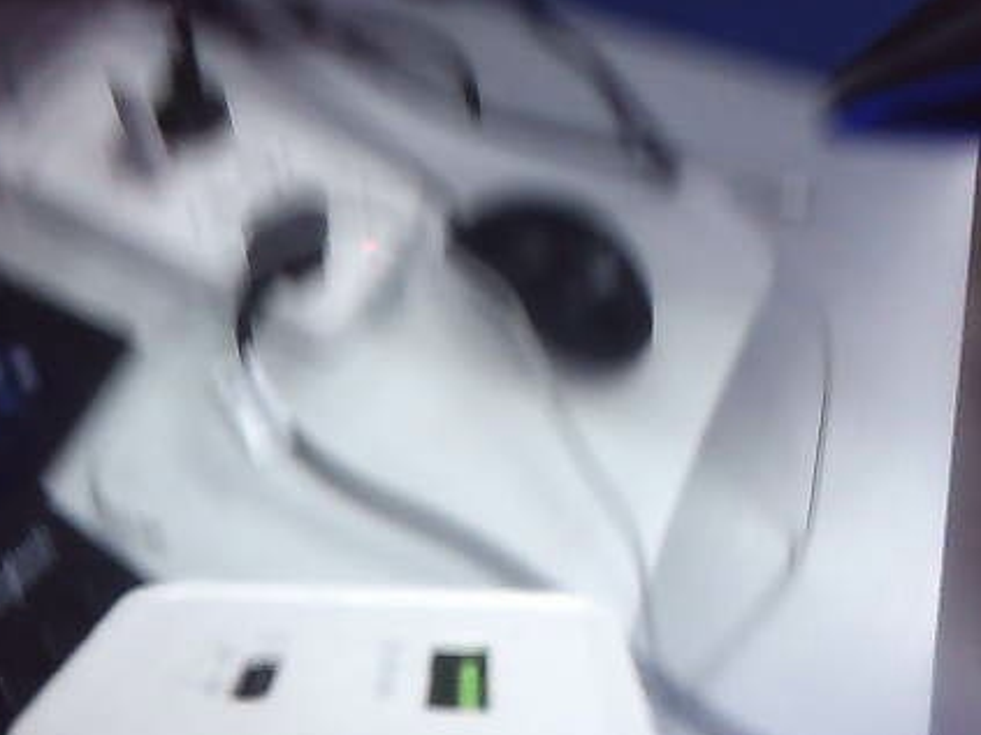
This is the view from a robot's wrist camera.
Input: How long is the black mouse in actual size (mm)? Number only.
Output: 99
